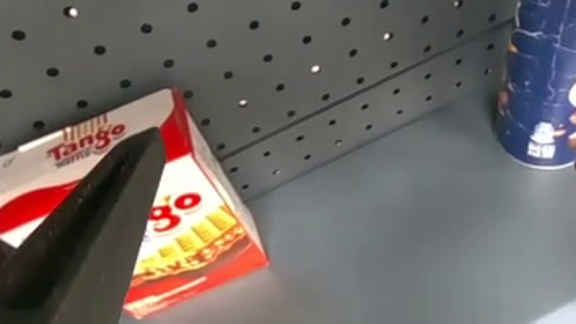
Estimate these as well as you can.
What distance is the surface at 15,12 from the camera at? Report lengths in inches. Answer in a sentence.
The estimated depth of the surface at 15,12 from the camera is 9.3 inches.

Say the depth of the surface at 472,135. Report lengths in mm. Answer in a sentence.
In this image, the depth of the surface at 472,135 is roughly 359 millimeters.

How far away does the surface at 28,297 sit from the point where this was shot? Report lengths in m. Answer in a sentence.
From the viewpoint of this photo, the surface at 28,297 is 0.082 meters away.

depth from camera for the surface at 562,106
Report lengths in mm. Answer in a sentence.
The surface at 562,106 is at a depth of 311 millimeters.

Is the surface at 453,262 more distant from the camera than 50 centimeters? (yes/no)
no

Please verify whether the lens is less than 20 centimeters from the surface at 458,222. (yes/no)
no

